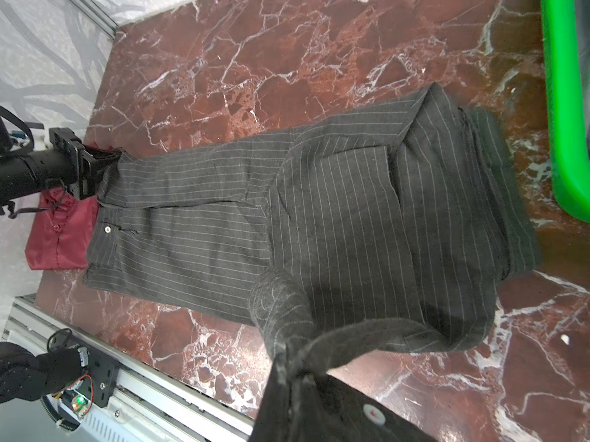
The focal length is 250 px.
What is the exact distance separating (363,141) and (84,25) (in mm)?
849

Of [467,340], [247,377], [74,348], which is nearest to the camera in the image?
[467,340]

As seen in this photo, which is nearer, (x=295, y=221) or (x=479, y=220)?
(x=479, y=220)

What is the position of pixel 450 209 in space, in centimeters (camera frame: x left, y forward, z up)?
(-16.7, 27.3, 1.2)

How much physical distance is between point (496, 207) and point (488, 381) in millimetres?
163

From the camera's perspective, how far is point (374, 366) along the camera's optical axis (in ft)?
0.94

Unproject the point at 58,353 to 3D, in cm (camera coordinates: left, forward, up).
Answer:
(41.0, 41.2, -21.4)

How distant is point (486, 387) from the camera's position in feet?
0.82

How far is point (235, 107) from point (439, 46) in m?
0.32

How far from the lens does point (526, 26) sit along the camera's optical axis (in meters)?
0.31

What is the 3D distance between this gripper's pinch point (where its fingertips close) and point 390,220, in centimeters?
24.1

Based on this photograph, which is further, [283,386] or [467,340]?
[467,340]

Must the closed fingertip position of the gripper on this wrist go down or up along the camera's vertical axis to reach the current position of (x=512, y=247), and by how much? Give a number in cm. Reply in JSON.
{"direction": "up", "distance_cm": 2.7}

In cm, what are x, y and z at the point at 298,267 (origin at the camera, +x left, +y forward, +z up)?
(-0.3, 33.0, -5.8)

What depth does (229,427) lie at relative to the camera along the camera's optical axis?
33.8 centimetres

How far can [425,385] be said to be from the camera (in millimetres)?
268

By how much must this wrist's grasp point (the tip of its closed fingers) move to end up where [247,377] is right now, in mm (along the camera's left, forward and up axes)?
(61, 244, -151)

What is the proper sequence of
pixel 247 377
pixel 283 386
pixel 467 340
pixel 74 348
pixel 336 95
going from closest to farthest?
pixel 283 386, pixel 467 340, pixel 247 377, pixel 336 95, pixel 74 348

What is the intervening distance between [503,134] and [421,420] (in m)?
0.31

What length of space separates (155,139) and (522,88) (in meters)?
0.60

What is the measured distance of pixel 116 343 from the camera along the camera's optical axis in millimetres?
438

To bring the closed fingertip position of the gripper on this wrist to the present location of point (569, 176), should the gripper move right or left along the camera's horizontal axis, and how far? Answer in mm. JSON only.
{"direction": "right", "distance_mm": 203}

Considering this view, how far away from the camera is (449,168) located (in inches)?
11.16

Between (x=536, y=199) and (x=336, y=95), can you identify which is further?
(x=336, y=95)

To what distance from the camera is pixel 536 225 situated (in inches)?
10.40

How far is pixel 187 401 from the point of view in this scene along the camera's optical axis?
0.37 meters

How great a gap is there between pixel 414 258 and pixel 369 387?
14.7 cm
